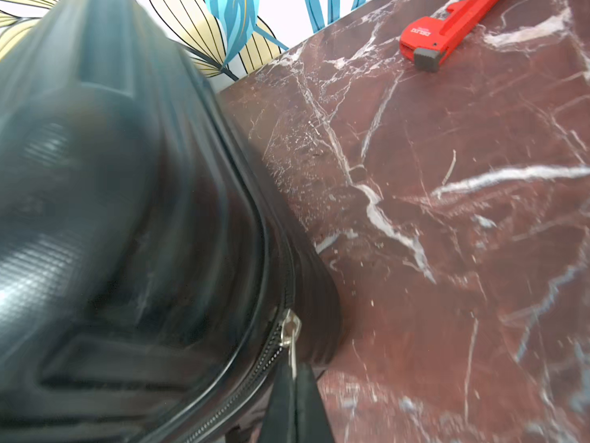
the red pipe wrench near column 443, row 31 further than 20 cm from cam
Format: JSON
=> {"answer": true}
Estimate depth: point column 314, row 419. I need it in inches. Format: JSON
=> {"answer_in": 2.7}
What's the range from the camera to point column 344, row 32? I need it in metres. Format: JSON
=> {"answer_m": 0.402}
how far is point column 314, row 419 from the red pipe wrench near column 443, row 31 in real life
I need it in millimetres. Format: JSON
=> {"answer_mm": 361}
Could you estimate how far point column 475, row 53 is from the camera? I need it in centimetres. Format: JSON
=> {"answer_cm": 28.3}
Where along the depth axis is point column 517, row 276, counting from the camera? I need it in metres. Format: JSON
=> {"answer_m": 0.191}
